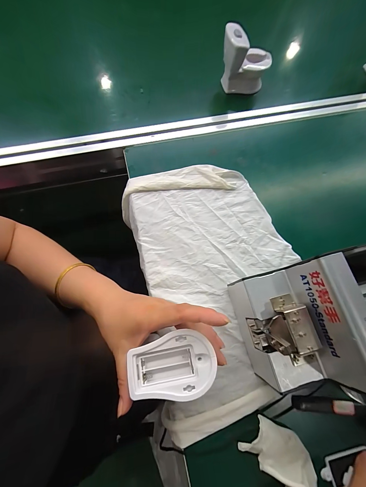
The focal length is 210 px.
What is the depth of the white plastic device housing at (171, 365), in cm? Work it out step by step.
Edges: (126, 365), (217, 365)
True size ≈ 9.4 cm
Size in the image = 217 - 126 = 91 px
Depth = focal length · true size / size in the image = 210 · 9.4 / 91 = 21.7 cm
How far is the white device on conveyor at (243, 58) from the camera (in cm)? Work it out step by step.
Edges: (237, 23), (237, 94)
True size ≈ 14.6 cm
Size in the image = 94 - 23 = 71 px
Depth = focal length · true size / size in the image = 210 · 14.6 / 71 = 43.2 cm
